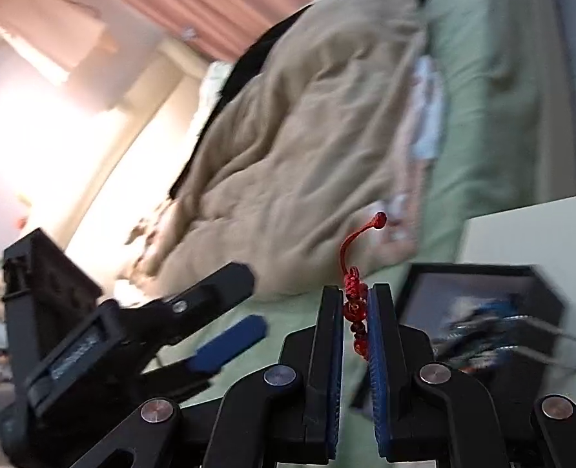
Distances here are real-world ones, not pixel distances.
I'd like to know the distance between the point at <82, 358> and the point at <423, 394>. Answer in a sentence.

I get 13.7 cm.

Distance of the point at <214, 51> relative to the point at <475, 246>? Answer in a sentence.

It's about 230.2 cm.

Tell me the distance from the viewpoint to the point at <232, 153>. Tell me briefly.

88.3 cm.

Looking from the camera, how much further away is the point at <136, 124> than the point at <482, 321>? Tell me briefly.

About 194.8 cm further away.

